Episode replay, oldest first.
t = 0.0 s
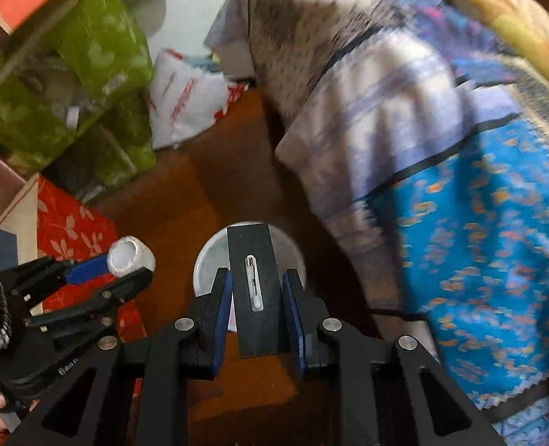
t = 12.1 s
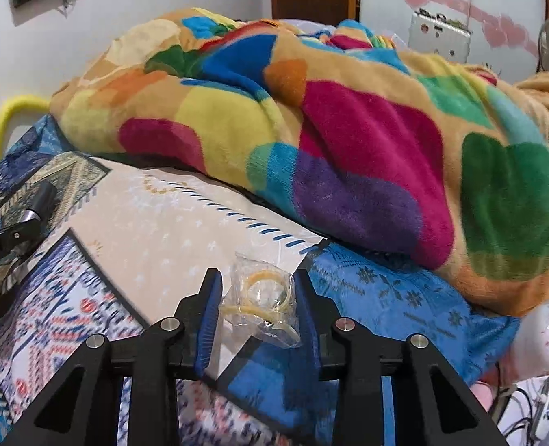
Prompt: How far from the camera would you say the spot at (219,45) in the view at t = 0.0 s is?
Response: 35.9 centimeters

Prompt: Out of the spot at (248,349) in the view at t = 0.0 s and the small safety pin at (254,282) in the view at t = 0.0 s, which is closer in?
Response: the spot at (248,349) in the view at t = 0.0 s

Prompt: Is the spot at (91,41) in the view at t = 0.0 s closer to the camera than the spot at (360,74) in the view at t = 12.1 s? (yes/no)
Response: no

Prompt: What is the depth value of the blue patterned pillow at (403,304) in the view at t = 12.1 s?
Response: 14.0 centimeters

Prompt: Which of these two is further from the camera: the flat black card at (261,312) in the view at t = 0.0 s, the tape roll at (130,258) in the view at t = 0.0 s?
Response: the tape roll

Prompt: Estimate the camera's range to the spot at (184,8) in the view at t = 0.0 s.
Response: 59.2 centimeters

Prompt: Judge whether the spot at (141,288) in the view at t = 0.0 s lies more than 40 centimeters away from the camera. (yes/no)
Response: no

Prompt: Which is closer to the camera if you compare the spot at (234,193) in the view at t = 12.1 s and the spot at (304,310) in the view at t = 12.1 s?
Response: the spot at (304,310) in the view at t = 12.1 s

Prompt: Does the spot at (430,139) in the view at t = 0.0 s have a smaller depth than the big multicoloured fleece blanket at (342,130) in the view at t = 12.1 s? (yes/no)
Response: yes

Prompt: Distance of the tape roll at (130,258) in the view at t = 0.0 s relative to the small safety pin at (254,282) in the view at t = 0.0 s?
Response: 11.9 centimeters

